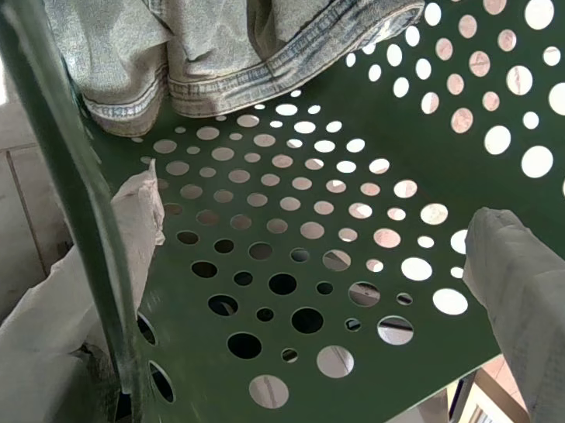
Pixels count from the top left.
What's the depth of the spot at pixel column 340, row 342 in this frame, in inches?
Close to 8.8 inches.
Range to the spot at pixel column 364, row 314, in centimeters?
About 22.9 centimeters.
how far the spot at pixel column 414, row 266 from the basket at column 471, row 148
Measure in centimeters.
Just about 7.6 centimeters.
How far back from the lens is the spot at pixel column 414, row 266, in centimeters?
Close to 25.2 centimeters.
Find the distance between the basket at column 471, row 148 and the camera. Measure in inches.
The depth is 10.9 inches.
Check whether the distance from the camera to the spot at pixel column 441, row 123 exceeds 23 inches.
no
